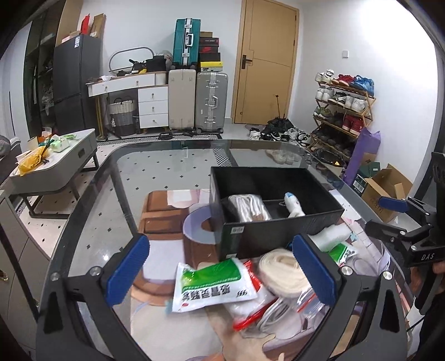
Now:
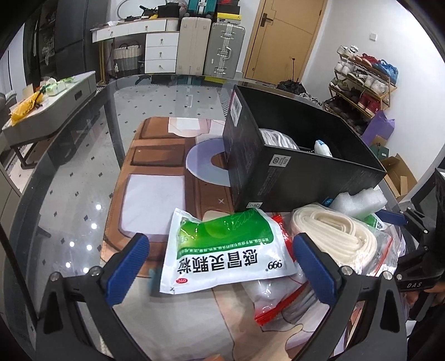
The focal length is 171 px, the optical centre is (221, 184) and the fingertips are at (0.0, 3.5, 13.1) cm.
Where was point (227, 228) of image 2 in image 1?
[211, 273]
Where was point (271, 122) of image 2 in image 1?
[245, 187]
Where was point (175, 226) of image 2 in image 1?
[180, 274]
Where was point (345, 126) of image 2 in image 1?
[307, 176]
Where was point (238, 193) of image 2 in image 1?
[219, 249]
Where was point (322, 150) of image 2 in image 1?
[290, 202]
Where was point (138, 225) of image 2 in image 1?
[154, 274]
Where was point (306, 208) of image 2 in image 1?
[271, 253]
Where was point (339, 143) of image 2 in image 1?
[306, 191]
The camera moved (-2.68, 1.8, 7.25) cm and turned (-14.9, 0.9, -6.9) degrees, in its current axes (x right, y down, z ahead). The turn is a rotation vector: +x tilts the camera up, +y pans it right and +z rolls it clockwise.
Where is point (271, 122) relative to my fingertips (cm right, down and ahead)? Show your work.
In image 1: (245, 187)
Lens distortion: too large to triangulate
Depth by eye ≈ 20.6 cm
Right of the camera ≈ 6.6 cm
Down from the camera ≈ -8.2 cm
From the fingertips = (right, down, depth) − fingertips = (6.6, -8.2, 20.6) − (0.0, 3.5, 13.1) = (6.6, -11.7, 7.5) cm
Is that point where the fingertips would close? no
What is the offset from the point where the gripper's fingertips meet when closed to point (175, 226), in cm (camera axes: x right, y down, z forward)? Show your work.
In image 1: (180, 274)
Lens distortion: too large to triangulate
Depth by eye ≈ 12.2 cm
Right of the camera ≈ -3.4 cm
Down from the camera ≈ 3.1 cm
From the fingertips = (right, down, depth) − fingertips = (-3.4, 3.1, 12.2) − (0.0, 3.5, 13.1) = (-3.4, -0.4, -0.9) cm
Is that point where the fingertips would close? maybe
